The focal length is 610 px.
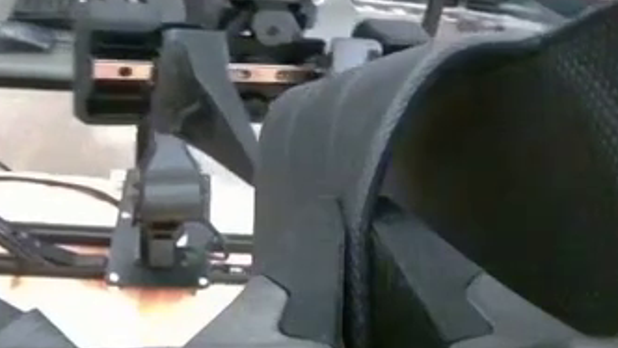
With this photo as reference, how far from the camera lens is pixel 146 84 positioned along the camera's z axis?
0.312m

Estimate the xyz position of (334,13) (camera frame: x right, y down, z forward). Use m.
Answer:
(0.014, -0.089, 0.328)

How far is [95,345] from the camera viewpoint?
2.271ft

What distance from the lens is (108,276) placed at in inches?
29.34

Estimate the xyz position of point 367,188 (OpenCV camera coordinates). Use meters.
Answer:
(0.009, 0.002, 0.096)

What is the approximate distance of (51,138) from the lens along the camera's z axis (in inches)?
87.06

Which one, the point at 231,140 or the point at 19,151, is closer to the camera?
the point at 231,140

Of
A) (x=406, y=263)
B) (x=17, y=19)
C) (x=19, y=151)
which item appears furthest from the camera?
(x=19, y=151)

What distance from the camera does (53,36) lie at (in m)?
1.052

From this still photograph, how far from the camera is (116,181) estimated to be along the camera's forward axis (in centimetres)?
90.2

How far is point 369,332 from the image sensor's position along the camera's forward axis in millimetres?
93

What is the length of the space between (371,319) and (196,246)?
71.0cm

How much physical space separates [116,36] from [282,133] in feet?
0.595

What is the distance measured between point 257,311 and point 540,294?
0.258 feet

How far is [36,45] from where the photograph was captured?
101.3cm

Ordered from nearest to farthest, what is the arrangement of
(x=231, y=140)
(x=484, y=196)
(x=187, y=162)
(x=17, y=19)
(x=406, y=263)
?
1. (x=406, y=263)
2. (x=484, y=196)
3. (x=231, y=140)
4. (x=187, y=162)
5. (x=17, y=19)

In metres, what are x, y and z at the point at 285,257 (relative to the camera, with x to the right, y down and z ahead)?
(-0.003, 0.011, 0.081)

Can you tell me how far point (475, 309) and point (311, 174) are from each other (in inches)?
2.37

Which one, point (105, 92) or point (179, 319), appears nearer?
point (105, 92)

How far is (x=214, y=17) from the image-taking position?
305mm

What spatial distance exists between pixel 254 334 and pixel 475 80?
3.51 inches

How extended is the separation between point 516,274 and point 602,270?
0.021m

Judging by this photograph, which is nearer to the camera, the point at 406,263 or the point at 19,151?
the point at 406,263
